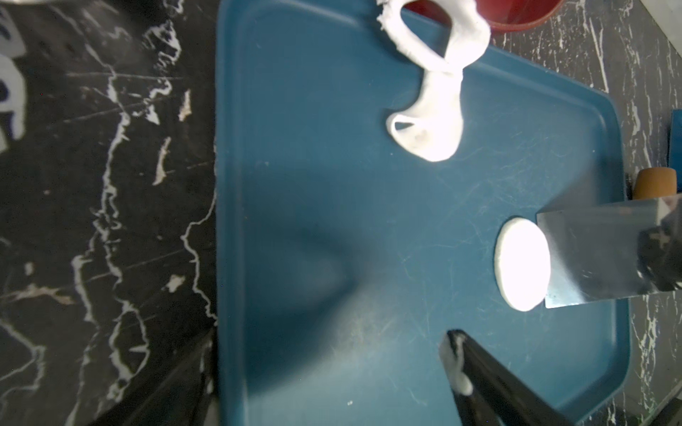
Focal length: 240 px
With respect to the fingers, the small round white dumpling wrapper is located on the right.
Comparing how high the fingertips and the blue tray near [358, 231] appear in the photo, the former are lower.
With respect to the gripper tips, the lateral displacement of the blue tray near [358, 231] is 0.013 metres to the right.
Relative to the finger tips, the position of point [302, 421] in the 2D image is lower.
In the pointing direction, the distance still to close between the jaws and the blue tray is 0.046 metres.
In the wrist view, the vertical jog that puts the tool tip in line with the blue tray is 0.020 metres up.
